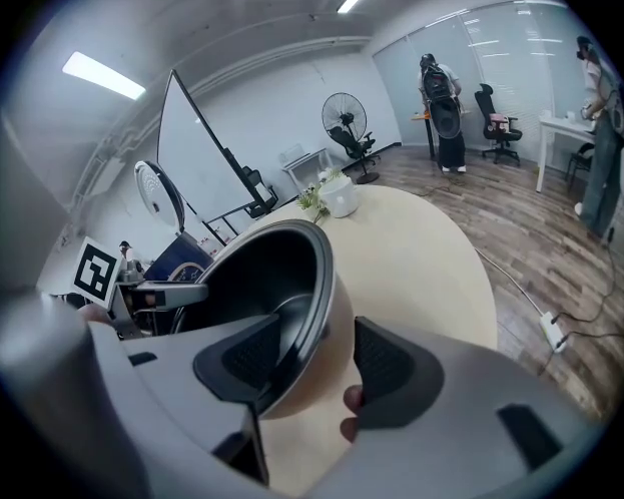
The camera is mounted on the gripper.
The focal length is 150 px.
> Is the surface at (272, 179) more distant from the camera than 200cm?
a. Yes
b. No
a
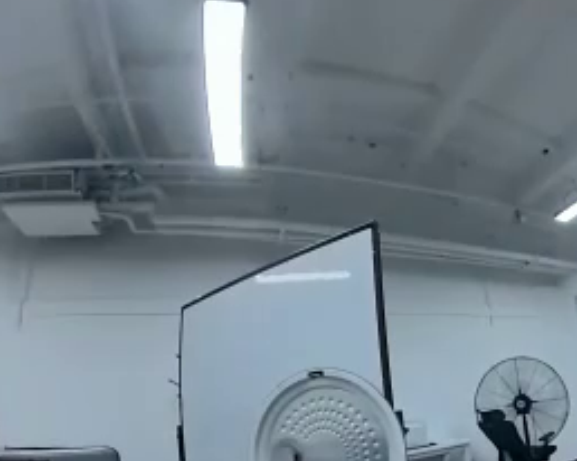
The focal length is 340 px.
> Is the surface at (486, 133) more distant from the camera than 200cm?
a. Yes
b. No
a
